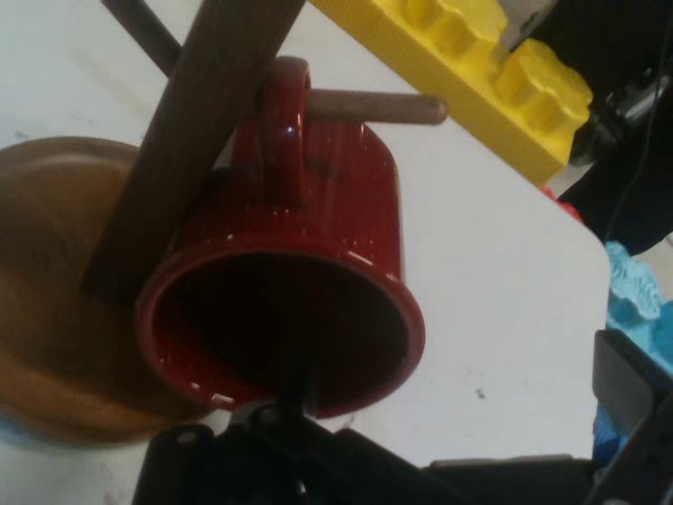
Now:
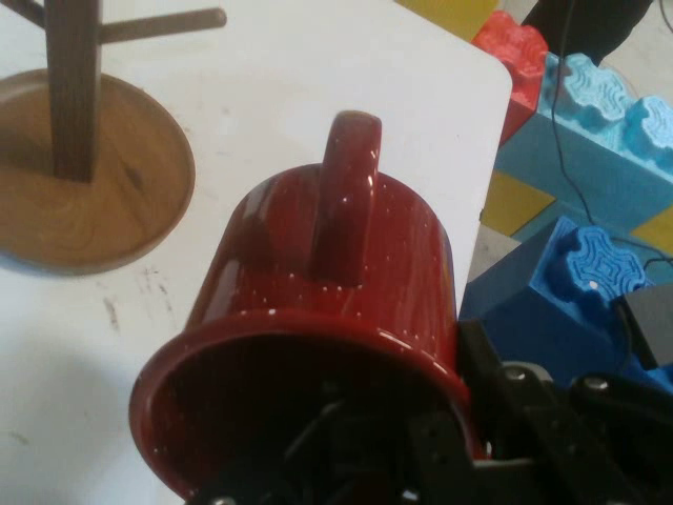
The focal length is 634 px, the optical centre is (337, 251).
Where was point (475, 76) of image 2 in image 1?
[575, 249]
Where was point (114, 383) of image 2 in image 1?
out of view
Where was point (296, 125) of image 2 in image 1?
hidden
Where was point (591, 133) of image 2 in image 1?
[623, 327]
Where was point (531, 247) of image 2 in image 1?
hidden
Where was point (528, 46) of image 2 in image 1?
hidden
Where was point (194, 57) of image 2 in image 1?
hidden
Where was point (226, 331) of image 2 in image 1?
moved
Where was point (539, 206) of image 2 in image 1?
hidden
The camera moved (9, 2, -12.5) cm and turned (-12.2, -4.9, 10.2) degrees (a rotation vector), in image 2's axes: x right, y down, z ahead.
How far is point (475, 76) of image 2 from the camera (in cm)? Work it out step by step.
Same point in image 1: (575, 249)
Lens distortion: small
With the camera's turn undone = (575, 249) rotated by (12.2, 4.9, -10.2) degrees = (631, 59)
Shift in x = 631 − 475 = 156 px
Pixels from centre = 631 − 337 = 294 px
Depth = (focal length × move right − pixels from centre × move ahead) ÷ shift = (634 × 9 − 294 × (-12.5)) ÷ 156 = (5706 − (-3675)) ÷ 156 = 9381 ÷ 156 = 60.1 cm
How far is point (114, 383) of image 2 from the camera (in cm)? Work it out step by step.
Same point in image 1: out of view, so can't triangulate
Depth ≈ 37.5 cm
